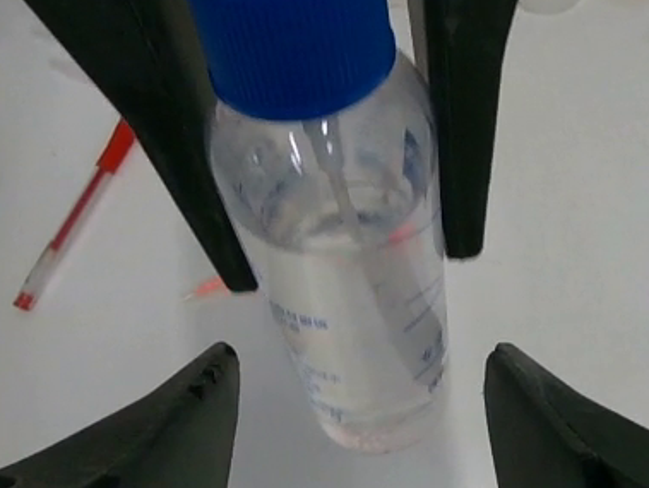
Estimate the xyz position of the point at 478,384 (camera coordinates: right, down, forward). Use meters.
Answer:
(0.074, 0.068, 0.319)

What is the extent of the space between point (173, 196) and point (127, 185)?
11.04 inches

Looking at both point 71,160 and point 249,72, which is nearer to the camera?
point 249,72

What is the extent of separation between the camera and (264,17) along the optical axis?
0.223ft

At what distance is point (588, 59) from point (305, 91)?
1.145ft

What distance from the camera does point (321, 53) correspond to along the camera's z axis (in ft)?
0.233

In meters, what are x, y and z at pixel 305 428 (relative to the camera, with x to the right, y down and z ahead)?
(-0.009, 0.087, 0.318)

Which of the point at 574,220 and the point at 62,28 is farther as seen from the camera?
the point at 574,220

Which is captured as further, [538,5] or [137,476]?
[538,5]

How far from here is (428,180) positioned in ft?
0.298

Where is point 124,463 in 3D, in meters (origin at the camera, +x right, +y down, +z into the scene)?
(-0.024, 0.027, 0.083)

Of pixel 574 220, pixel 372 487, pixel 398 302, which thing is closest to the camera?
pixel 398 302

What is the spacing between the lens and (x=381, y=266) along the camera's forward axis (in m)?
0.093

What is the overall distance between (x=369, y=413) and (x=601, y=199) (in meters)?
0.263

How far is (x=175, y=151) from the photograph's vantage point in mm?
95

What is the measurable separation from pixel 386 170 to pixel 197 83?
28mm

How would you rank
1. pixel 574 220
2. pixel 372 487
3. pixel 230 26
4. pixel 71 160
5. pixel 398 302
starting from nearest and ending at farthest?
1. pixel 230 26
2. pixel 398 302
3. pixel 372 487
4. pixel 574 220
5. pixel 71 160

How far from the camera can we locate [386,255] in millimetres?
92

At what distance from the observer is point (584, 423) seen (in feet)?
0.302

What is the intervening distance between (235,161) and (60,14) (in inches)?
1.02

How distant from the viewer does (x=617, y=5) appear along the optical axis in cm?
38.6

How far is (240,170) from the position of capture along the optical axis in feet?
0.280

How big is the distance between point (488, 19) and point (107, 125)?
0.333 m
